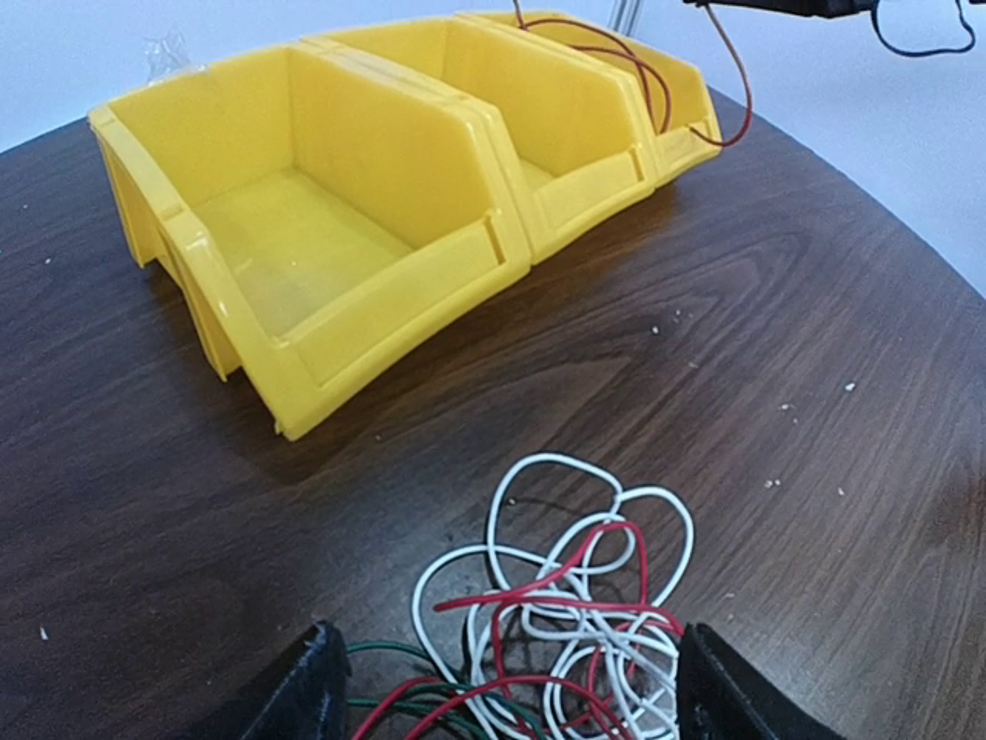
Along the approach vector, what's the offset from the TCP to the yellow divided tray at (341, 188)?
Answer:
Something like 20.6 cm.
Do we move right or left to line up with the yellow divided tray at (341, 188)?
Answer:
It's left for the yellow divided tray at (341, 188).
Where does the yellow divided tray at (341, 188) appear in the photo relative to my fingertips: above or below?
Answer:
In the photo, the yellow divided tray at (341, 188) is above the fingertips.
